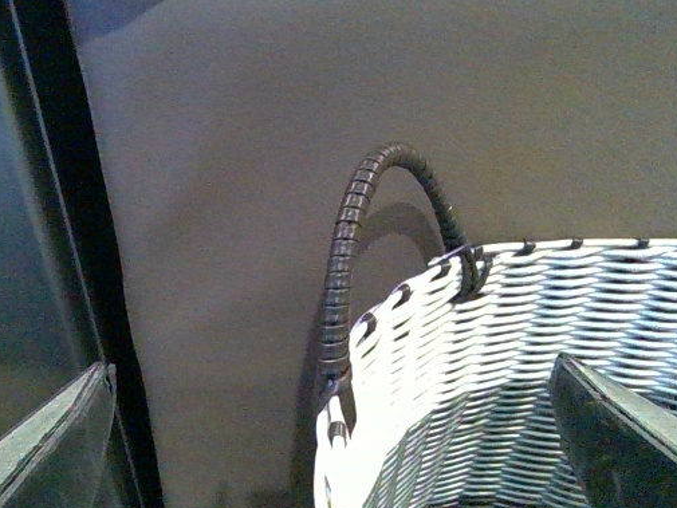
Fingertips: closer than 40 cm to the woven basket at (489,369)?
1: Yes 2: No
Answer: 1: Yes
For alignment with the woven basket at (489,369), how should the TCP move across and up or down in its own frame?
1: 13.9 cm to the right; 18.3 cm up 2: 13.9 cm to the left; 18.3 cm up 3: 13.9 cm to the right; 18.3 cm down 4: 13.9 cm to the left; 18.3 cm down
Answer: 3: 13.9 cm to the right; 18.3 cm down
